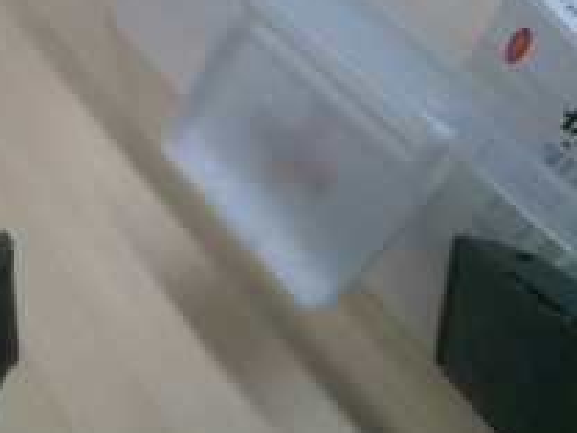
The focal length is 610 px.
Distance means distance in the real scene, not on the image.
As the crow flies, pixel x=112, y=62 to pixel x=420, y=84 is 159 mm.
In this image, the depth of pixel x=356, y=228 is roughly 146 mm.
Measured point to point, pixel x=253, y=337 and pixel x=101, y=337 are 51 mm apart.
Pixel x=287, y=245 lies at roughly 156 mm from the camera.
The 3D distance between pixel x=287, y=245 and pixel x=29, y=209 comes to 111 mm.
